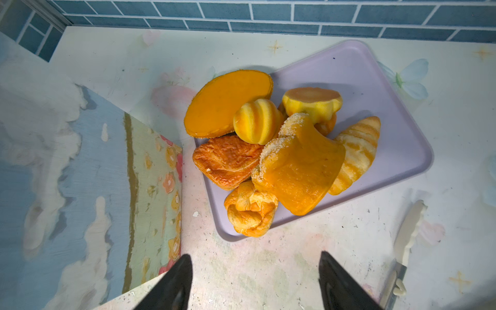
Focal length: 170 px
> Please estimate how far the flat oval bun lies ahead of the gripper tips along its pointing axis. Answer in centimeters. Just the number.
26.0
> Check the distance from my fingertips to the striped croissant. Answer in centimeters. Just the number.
24.4
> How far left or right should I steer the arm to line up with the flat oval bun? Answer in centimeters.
3.9 to the left
